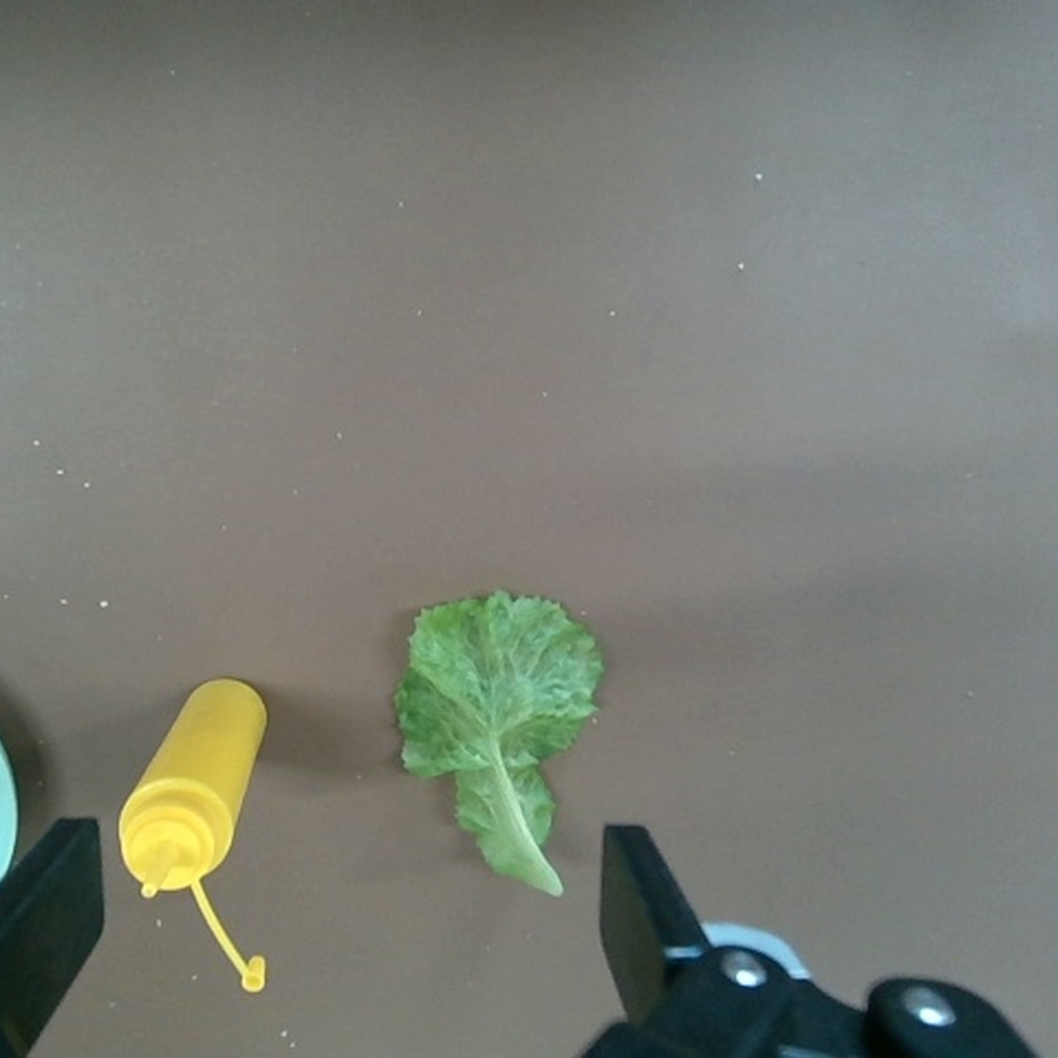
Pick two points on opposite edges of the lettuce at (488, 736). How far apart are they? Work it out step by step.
Actual span: about 14.0 cm
Edge pixels: (471, 833), (515, 595)
Span in pixels = sqrt((515 - 471)^2 + (833 - 595)^2) = 242 px
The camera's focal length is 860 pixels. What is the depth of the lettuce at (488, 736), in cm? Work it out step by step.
Distance = focal length * actual span / span in pixels = 860 * 14.0 / 242 = 49.8 cm
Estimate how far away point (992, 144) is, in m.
0.442
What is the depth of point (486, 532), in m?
0.476
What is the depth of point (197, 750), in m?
0.393
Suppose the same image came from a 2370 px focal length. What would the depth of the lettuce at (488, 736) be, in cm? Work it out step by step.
Distance = focal length * actual span / span in pixels = 2370 * 14.0 / 242 = 137.1 cm
